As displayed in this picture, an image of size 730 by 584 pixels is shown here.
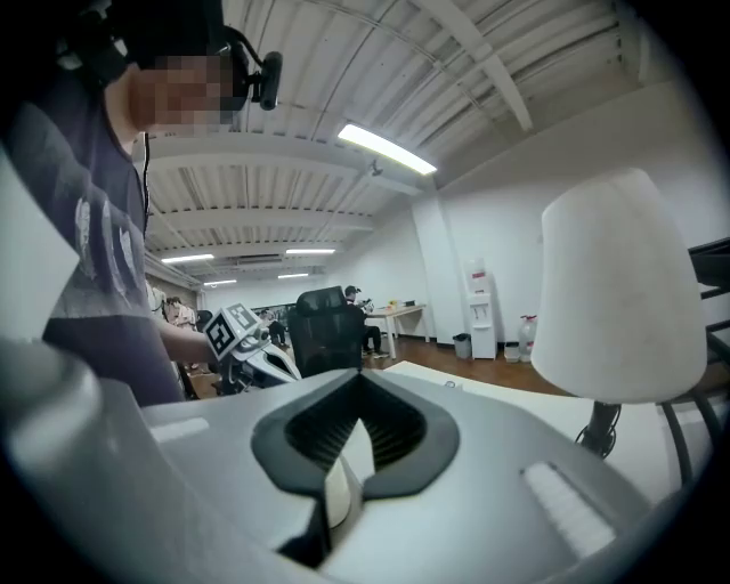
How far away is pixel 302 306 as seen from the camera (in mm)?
1102

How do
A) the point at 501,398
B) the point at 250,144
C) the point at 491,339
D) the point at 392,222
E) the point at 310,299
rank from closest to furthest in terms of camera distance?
1. the point at 501,398
2. the point at 310,299
3. the point at 250,144
4. the point at 491,339
5. the point at 392,222

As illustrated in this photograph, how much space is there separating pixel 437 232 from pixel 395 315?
1.557 metres

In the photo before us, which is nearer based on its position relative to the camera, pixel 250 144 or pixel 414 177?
pixel 250 144

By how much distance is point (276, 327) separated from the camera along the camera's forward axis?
4291 mm

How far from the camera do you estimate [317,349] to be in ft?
3.336

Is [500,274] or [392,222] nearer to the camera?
[500,274]

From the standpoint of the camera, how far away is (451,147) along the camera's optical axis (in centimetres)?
201.7

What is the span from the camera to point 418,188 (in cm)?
252.9

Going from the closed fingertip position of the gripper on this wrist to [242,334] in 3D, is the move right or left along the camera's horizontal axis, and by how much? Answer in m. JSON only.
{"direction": "left", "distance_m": 0.177}

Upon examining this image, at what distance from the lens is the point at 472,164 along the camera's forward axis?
1.984m

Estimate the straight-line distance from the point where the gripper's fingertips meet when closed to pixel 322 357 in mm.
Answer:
1007

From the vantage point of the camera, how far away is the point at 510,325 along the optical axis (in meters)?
1.873

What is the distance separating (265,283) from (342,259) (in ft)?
8.327

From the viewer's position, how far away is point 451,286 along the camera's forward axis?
98.29 inches

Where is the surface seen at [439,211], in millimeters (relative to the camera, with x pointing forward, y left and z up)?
(2498, -1255, 1202)

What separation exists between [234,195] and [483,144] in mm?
4053

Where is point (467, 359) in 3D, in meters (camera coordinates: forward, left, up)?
(2.045, -1.453, -1.017)

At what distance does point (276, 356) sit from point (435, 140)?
9.789 ft

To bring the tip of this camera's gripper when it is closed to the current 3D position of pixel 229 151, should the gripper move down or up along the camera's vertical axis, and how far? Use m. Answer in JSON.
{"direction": "up", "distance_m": 1.452}

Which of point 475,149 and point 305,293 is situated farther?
point 475,149

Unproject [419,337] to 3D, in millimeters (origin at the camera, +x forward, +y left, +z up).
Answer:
(3402, -1199, -1063)

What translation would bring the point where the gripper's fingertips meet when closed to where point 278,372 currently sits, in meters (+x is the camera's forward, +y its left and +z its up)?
(0.134, 0.124, -0.084)

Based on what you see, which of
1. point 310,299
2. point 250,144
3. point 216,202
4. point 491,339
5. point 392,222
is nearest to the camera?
point 310,299

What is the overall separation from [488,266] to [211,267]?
253.75 inches

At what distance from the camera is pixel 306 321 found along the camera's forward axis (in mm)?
1068

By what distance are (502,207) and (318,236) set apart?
170.19 inches
